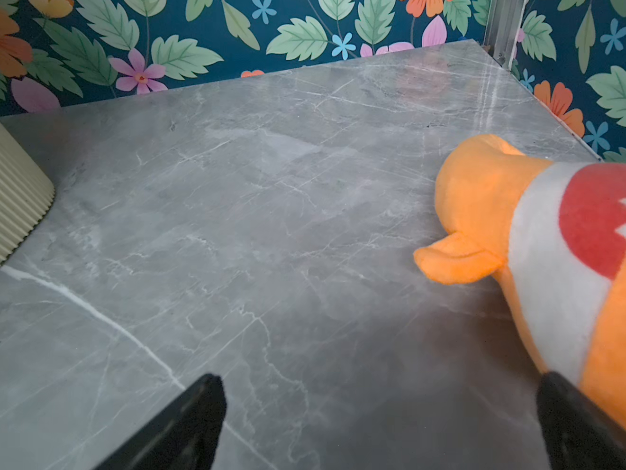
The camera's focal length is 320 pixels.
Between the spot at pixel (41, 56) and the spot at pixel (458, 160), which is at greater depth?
spot at pixel (41, 56)

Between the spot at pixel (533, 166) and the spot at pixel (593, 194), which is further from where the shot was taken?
spot at pixel (533, 166)

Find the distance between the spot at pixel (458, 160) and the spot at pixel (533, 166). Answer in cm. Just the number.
4.3

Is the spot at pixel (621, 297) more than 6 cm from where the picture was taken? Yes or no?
Yes

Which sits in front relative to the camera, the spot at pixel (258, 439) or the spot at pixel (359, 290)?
spot at pixel (258, 439)

